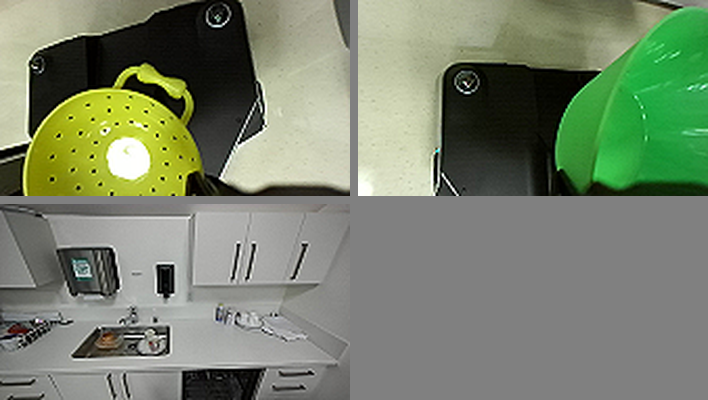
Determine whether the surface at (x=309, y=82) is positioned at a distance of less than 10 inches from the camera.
no
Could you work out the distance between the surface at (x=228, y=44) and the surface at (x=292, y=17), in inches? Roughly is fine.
15 inches
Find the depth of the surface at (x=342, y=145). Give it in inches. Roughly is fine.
24 inches
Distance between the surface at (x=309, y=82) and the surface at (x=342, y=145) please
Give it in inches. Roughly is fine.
9 inches
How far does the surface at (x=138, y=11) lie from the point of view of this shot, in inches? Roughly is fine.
31 inches
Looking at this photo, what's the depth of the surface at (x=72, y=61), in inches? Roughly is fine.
21 inches
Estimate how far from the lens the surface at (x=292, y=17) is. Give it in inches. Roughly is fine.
25 inches
